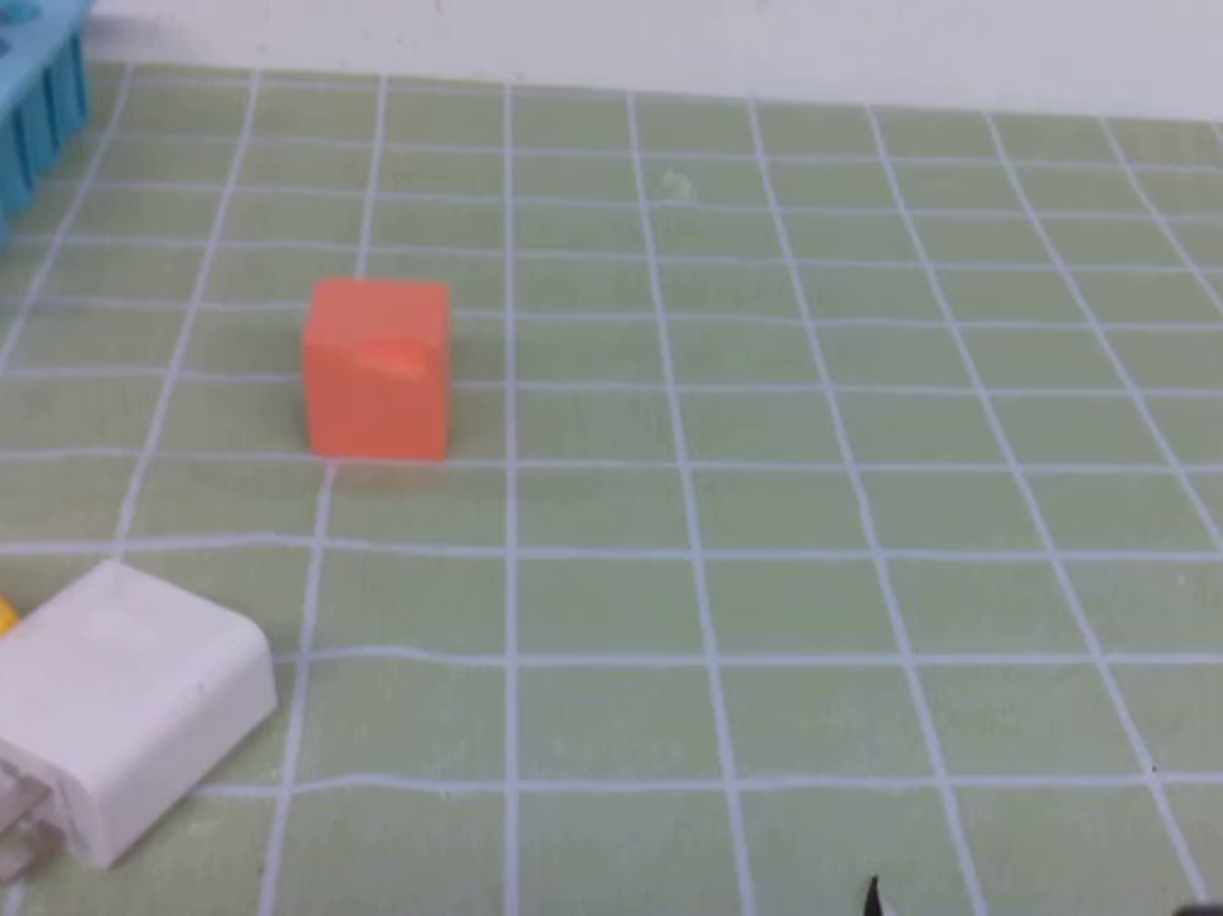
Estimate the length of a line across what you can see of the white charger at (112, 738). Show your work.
Real size ≈ 5.0 cm
Endpoints: (22, 623), (168, 809)
Size in pixels = √((168 - 22)² + (809 - 623)²) = 236 px
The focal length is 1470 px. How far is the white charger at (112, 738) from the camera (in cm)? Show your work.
Depth = focal length × real size / size in pixels = 1470 × 5.0 / 236 = 31.1 cm
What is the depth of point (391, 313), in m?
0.41
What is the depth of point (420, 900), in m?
0.30
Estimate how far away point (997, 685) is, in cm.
36.6
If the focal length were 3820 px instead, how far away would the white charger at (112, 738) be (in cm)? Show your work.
Depth = focal length × real size / size in pixels = 3820 × 5.0 / 236 = 80.9 cm
